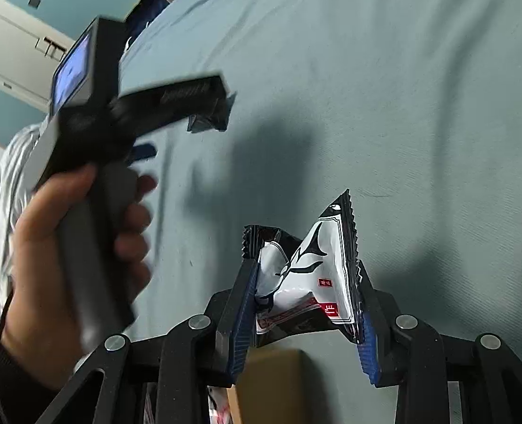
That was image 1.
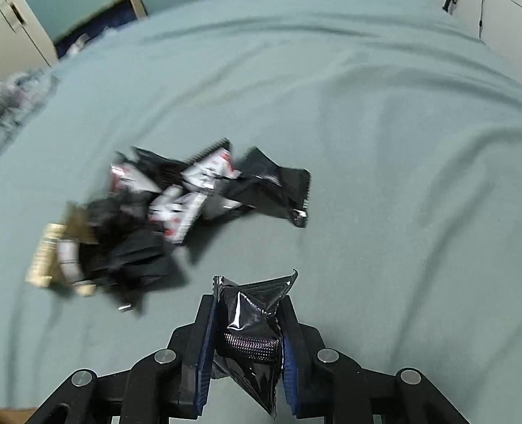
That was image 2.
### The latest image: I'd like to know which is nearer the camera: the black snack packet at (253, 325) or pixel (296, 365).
Pixel (296, 365).

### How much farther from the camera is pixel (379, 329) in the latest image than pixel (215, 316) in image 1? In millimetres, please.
82 millimetres.

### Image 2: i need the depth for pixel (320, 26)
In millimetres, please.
392 millimetres.

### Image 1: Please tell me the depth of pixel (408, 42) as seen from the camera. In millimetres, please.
184 millimetres.

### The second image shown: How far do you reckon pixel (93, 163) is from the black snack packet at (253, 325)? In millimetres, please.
313 millimetres.

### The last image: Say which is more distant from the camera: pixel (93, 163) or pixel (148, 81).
Pixel (148, 81).

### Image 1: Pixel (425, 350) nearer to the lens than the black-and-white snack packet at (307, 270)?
Yes.

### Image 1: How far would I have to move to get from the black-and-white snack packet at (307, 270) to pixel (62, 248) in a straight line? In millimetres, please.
142 millimetres.

